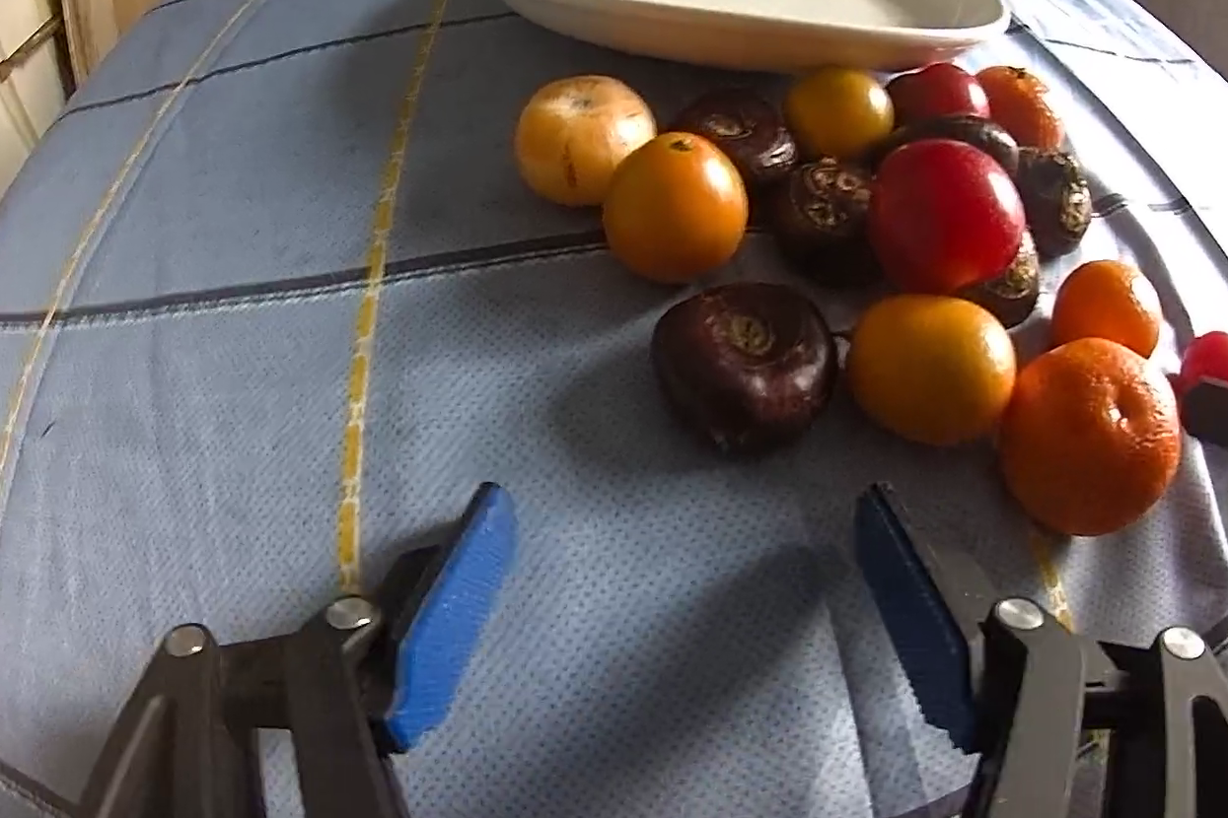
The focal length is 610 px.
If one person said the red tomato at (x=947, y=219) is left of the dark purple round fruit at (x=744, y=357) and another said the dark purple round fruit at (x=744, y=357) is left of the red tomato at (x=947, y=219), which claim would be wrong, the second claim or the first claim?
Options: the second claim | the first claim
the first claim
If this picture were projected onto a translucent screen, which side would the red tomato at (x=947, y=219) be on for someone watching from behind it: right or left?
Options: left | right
left
